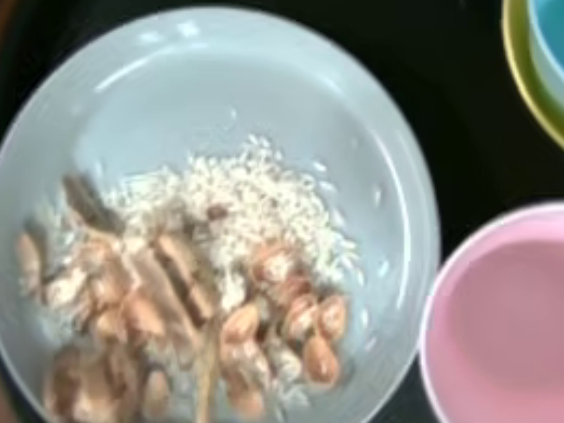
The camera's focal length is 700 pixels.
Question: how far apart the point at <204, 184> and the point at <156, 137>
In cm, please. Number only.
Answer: 3.1

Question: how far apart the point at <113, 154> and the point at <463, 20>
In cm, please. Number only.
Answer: 15.7

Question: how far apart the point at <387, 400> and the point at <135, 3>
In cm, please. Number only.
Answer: 19.9

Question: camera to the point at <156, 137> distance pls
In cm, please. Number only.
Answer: 29.9

